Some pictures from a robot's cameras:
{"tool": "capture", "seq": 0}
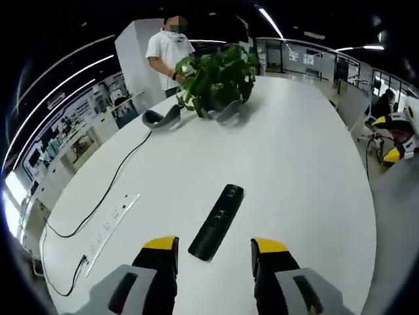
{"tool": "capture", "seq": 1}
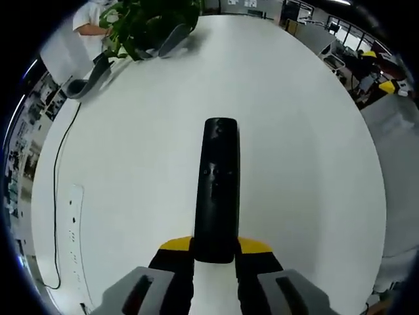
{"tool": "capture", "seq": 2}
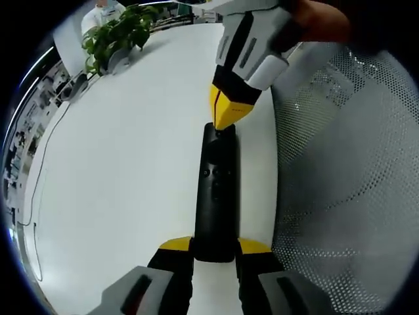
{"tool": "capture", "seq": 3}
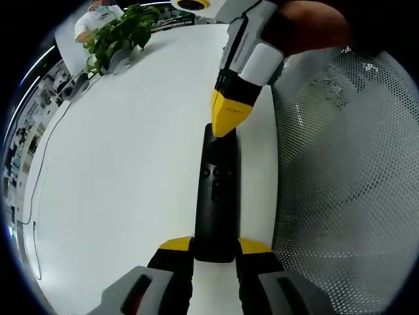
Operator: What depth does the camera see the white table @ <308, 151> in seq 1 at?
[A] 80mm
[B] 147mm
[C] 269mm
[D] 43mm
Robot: [B]
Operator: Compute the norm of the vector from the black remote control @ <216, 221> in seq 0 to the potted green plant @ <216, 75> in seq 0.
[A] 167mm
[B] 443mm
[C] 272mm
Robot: [B]
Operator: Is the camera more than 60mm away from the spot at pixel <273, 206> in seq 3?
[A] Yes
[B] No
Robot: [A]
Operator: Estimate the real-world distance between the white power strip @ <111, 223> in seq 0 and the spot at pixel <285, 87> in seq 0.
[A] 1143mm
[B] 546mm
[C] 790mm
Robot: [A]
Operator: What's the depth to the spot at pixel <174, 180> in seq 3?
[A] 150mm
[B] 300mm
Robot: [A]
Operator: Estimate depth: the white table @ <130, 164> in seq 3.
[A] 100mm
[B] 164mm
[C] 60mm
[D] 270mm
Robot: [B]
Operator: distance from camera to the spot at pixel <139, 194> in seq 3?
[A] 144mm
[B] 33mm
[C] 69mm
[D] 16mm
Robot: [A]
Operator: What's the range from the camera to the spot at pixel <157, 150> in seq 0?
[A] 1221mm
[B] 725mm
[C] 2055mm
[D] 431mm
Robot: [D]
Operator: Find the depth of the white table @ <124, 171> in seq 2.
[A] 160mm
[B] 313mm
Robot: [A]
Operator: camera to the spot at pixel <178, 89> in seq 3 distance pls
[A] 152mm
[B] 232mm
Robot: [B]
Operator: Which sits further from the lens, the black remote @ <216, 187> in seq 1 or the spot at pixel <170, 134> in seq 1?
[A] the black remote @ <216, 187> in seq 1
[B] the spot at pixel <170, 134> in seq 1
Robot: [B]
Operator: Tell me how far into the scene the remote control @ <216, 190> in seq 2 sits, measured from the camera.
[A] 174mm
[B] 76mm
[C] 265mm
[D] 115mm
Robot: [D]
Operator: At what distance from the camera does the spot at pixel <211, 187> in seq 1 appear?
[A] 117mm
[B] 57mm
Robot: [A]
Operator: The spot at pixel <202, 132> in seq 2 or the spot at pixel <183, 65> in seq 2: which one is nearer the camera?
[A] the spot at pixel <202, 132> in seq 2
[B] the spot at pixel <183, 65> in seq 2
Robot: [A]
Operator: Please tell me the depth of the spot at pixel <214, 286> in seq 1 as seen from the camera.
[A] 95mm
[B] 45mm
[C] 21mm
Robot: [A]
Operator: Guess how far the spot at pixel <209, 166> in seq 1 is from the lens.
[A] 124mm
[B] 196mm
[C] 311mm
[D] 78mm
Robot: [A]
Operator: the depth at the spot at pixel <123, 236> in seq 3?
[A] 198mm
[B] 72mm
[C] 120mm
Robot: [C]
